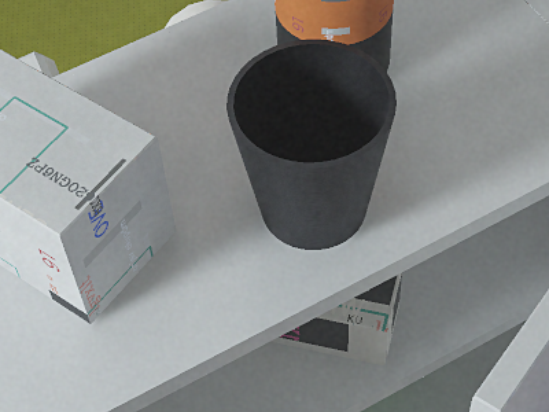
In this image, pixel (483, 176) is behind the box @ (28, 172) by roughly 0.079 m.
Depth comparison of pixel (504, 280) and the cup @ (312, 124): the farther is pixel (504, 280).
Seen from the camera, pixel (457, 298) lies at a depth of 0.677 m.
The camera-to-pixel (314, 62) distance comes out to 0.523 m.
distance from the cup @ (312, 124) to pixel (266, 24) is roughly 0.105 m
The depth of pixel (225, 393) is 0.646 m.
